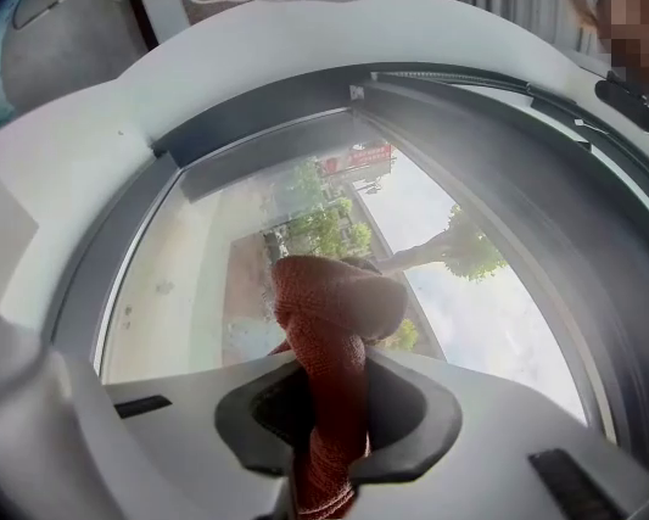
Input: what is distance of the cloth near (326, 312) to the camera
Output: about 7.9 centimeters
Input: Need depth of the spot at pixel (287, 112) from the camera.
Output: about 44.4 centimeters
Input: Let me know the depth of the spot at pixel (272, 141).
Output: about 50.0 centimeters
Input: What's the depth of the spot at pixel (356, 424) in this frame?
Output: about 7.2 centimeters
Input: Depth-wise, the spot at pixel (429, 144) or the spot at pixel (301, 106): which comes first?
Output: the spot at pixel (429, 144)
